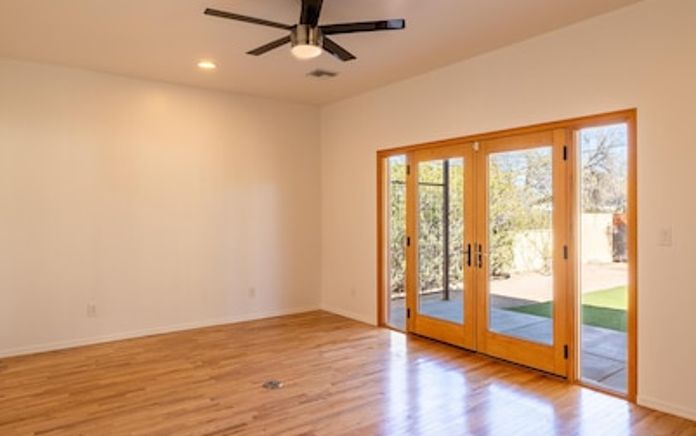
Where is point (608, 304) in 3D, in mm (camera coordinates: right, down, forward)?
(3523, 1185, 6404)

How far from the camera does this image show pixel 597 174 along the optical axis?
4102 millimetres

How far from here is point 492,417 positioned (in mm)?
3295

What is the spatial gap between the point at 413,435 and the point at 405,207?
128 inches

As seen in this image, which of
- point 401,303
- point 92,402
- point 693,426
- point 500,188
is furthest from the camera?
point 401,303

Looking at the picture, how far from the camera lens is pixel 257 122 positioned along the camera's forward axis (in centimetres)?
660

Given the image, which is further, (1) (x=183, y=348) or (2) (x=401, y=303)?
(2) (x=401, y=303)

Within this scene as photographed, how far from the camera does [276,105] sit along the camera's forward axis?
6.78 metres

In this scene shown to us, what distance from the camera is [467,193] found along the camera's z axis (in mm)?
5028

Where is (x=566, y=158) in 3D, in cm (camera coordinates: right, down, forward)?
(186, -49, 412)

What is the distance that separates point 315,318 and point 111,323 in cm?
245

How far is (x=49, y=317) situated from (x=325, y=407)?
339cm

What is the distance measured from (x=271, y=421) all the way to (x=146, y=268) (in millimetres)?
3154

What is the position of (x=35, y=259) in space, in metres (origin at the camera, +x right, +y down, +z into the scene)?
(-3.22, 0.45, 5.08)

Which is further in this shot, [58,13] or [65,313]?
[65,313]

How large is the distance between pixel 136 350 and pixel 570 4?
507 centimetres

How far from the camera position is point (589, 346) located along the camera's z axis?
16.8 feet

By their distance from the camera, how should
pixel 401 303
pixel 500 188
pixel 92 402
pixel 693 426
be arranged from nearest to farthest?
pixel 693 426 < pixel 92 402 < pixel 500 188 < pixel 401 303

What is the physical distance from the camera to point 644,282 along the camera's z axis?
11.6 feet

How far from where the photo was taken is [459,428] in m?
3.14

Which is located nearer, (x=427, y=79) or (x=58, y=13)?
(x=58, y=13)

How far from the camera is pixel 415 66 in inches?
206

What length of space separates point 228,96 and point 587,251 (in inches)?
181
